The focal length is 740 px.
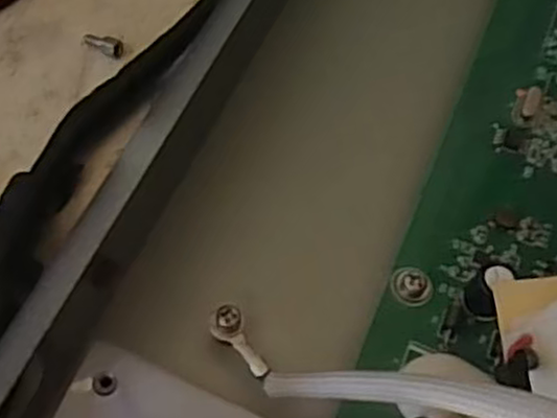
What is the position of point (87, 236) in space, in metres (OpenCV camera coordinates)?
(-0.032, 0.005, 0.119)

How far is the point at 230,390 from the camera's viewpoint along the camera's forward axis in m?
0.148

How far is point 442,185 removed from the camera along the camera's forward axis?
0.569ft

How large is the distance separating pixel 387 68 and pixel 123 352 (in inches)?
4.46

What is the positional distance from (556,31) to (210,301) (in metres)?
0.116

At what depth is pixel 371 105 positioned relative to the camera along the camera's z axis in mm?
205

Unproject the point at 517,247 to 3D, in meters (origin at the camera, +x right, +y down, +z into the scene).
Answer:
(0.051, 0.008, 0.167)

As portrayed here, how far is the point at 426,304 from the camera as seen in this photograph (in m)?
0.159

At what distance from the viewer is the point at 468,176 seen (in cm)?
17.6

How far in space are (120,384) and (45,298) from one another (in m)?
0.037

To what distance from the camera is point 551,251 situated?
0.168 metres

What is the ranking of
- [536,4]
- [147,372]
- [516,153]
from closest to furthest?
[147,372]
[516,153]
[536,4]

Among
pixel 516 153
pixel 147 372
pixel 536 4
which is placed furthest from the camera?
pixel 536 4

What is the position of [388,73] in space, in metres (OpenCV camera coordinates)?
(0.031, -0.038, 0.212)

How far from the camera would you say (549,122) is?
18.5 cm

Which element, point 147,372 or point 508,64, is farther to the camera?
point 508,64

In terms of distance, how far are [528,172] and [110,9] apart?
11.6 centimetres

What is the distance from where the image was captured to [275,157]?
0.187m

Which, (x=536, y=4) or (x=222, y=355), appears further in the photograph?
(x=536, y=4)

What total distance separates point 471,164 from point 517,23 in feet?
0.158

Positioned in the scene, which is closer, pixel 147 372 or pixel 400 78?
pixel 147 372

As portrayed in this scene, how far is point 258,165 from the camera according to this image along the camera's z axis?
18.4 centimetres
